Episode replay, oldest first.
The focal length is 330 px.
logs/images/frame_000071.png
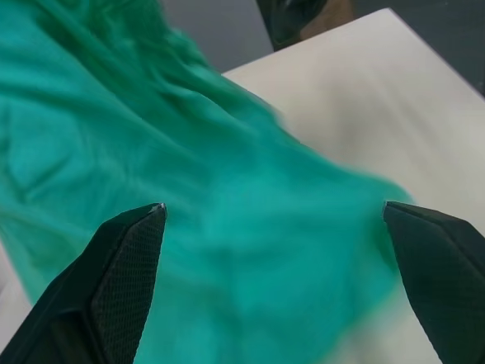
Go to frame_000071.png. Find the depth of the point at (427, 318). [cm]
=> 7.8 centimeters
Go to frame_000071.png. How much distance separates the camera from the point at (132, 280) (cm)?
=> 7.5 centimeters
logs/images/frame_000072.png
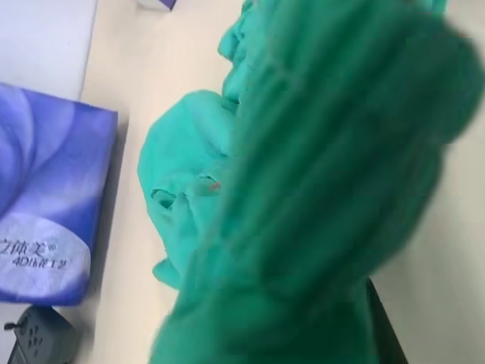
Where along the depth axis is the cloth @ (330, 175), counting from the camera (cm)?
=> 9.9 centimeters
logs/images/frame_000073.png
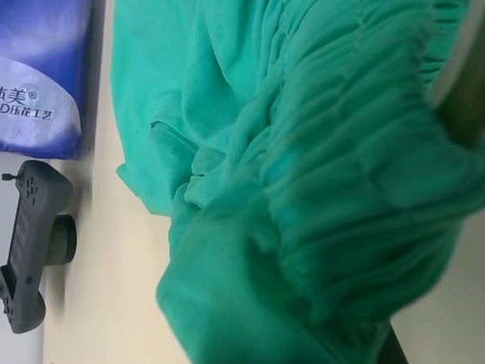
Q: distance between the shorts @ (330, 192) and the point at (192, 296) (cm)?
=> 3.9 centimeters
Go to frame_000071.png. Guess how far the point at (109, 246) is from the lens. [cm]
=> 6.9 centimeters
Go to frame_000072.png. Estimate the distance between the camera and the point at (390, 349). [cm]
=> 6.1 centimeters
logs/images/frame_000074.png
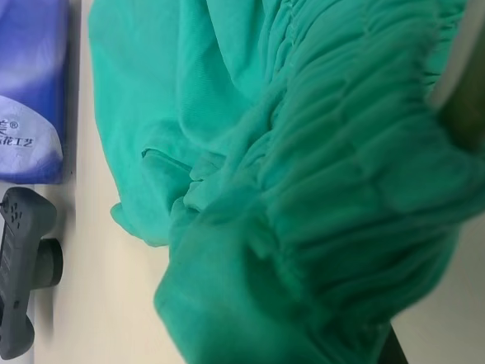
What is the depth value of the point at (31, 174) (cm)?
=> 35.7 centimeters
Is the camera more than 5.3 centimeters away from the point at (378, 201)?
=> yes
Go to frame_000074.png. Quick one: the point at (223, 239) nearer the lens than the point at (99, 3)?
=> yes
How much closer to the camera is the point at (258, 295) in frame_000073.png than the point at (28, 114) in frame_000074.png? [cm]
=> 28.9 centimeters
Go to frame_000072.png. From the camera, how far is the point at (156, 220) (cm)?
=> 21.0 centimeters
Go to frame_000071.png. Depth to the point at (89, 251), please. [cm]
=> 6.8 centimeters
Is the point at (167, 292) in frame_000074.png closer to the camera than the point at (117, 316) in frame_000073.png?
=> yes
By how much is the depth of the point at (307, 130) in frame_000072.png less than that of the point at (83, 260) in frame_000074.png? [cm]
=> 25.3 centimeters
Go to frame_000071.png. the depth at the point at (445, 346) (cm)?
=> 7.1 centimeters
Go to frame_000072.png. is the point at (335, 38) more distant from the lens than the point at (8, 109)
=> no
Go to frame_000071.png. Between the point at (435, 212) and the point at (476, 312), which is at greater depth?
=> the point at (435, 212)
